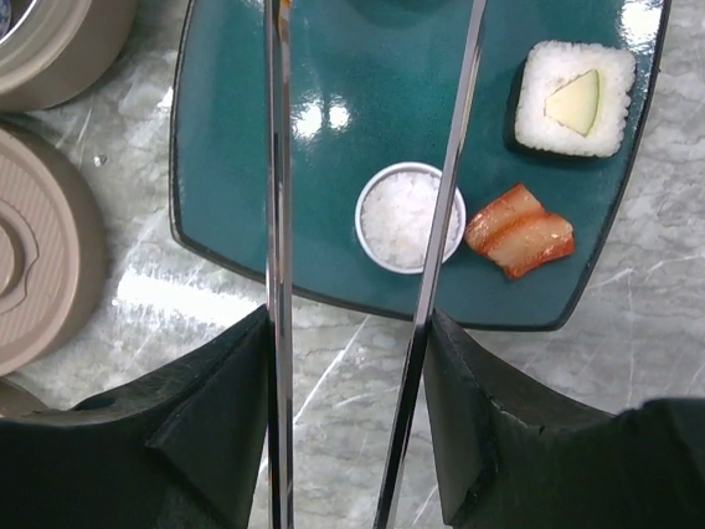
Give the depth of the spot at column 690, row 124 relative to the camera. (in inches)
The camera is 8.3 in from the spot at column 690, row 124.

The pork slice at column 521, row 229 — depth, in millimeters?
193 mm from the camera.

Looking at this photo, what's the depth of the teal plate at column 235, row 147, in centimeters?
I'd estimate 19.8 cm.

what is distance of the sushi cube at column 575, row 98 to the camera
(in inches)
Approximately 6.9 in.

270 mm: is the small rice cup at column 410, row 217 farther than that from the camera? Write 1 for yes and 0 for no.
0

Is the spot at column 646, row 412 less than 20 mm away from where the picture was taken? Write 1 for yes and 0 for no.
0

